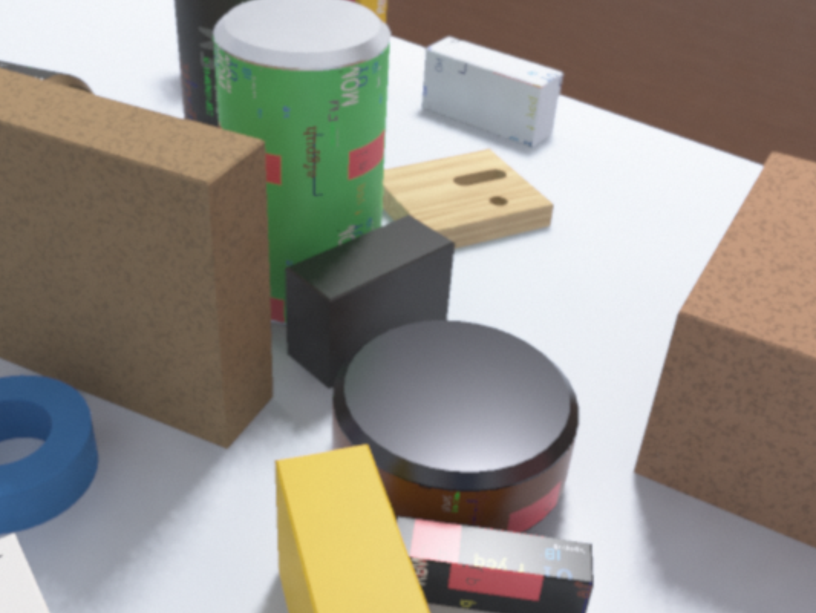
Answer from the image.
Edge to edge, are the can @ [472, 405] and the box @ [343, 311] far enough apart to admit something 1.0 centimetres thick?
yes
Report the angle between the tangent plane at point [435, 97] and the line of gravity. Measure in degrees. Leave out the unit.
0
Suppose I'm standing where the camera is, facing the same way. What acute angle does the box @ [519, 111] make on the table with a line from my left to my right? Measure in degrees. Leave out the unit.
36
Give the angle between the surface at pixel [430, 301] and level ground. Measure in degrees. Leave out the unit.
90
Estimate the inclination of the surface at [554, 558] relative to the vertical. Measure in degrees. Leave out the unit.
90
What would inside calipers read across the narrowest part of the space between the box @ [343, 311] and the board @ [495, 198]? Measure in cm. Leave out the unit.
3.6
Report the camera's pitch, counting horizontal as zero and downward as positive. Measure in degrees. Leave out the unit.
37
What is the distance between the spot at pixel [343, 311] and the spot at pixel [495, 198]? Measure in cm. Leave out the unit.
14.9
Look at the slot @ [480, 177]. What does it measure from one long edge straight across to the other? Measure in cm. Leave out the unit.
1.1
